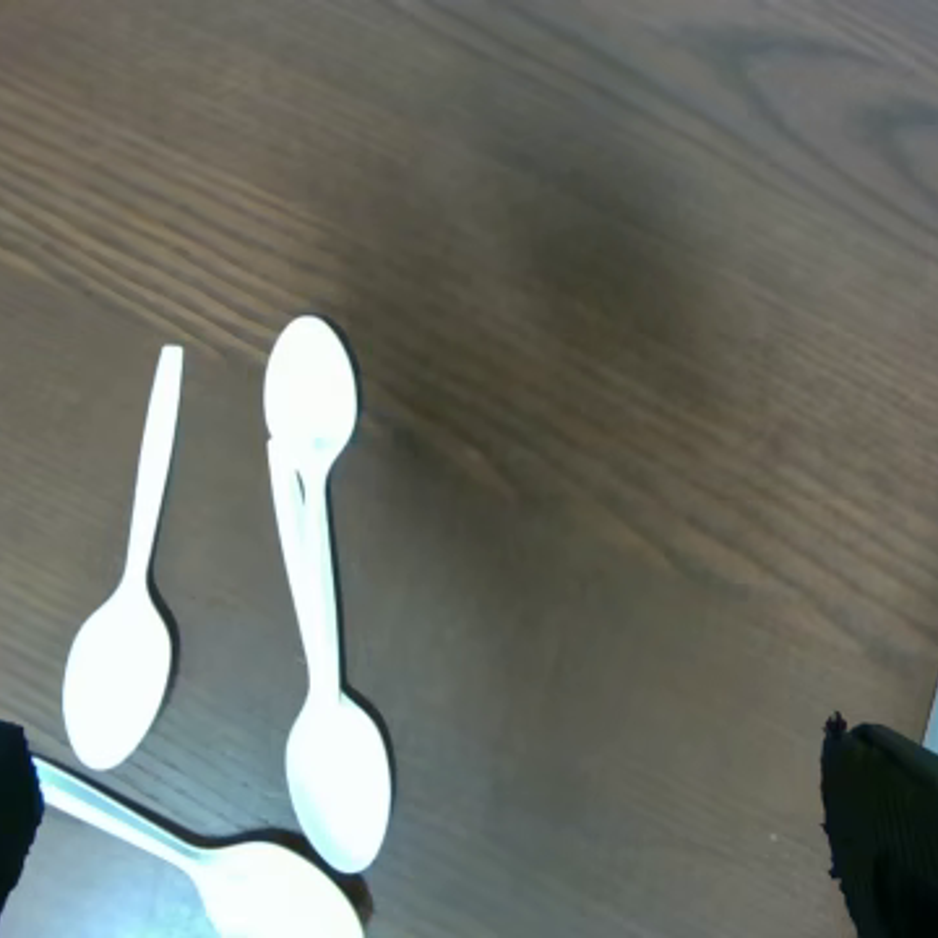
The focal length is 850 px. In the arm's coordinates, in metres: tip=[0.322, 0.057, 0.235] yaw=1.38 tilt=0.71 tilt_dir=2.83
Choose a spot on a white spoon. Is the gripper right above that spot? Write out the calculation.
White spoon: pixel (121, 647)
Spot straight below the gripper: (352, 710)
Gap right in the picture ≈ -0.089 m
Gap up in the picture ≈ 0.024 m
Picture right, in the arm's axes = (cos(yaw), sin(yaw)) = (cos(1.38), sin(1.38)) = (0.190, 0.982)
Picture up, in the arm's axes = (-sin(yaw), cos(yaw)) = (-0.982, 0.190)
Move = gap right × picture right + gap up × picture up = -0.089 × (0.190, 0.982) + 0.024 × (-0.982, 0.190) = (-0.040, -0.083) m
Target = tip + move = (0.322, 0.057) + (-0.040, -0.083) = (0.282, -0.026) m
Distance to move = √((-0.040)² + (-0.083)²) = 0.092 m
Lined up (within 0.02 m)? 0.092 ≥ 0.02, so no
